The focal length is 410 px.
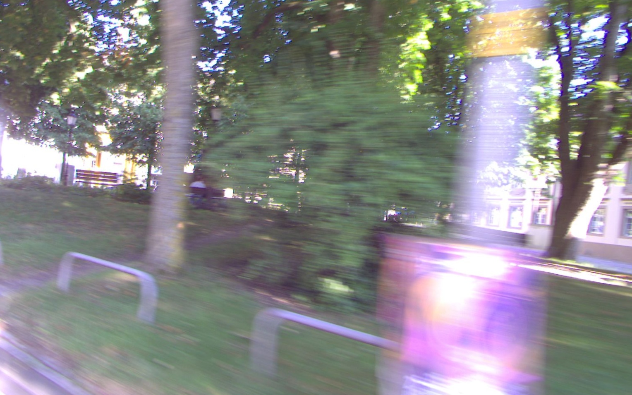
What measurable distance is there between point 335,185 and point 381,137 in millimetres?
794

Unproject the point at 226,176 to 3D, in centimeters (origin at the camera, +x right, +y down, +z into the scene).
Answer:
(-104, -23, 467)

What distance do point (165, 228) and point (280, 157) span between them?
1843 millimetres

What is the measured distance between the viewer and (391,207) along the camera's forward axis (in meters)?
4.20

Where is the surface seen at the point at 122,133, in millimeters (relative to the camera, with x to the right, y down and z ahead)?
(-15027, -4746, 30925)

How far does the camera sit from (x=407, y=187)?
13.5 feet

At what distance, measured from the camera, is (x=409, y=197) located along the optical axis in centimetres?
446

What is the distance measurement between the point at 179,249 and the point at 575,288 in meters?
6.51

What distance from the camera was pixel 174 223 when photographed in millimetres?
5337

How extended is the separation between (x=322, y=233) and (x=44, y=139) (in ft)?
108

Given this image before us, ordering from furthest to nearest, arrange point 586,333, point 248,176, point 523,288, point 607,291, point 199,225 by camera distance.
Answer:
1. point 199,225
2. point 607,291
3. point 586,333
4. point 248,176
5. point 523,288

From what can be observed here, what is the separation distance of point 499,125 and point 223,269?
4988mm

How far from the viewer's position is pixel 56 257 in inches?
240

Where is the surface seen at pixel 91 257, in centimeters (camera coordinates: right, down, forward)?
(-373, 96, 652)

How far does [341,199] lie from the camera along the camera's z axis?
4131 mm

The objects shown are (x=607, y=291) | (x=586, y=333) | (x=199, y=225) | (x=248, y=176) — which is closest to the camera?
(x=248, y=176)

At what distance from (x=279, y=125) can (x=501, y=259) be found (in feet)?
12.2

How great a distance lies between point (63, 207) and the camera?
1112 centimetres

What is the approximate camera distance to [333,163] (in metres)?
4.28

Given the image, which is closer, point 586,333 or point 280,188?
point 280,188

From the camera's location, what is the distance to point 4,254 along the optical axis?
5.91m

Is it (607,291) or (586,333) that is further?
(607,291)

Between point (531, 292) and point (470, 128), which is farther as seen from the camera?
point (470, 128)
